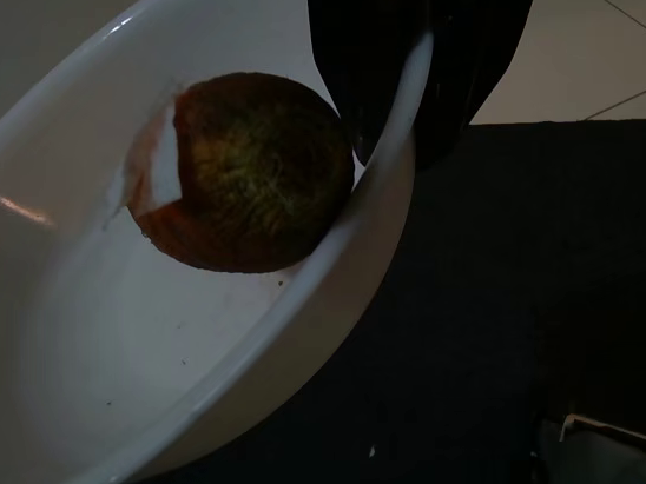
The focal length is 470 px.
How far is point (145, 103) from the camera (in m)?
0.172
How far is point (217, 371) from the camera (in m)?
0.060
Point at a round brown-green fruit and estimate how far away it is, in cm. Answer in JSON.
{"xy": [248, 174], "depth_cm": 6.9}
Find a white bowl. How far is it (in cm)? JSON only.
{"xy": [160, 345], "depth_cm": 13.2}
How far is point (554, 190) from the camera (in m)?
0.508
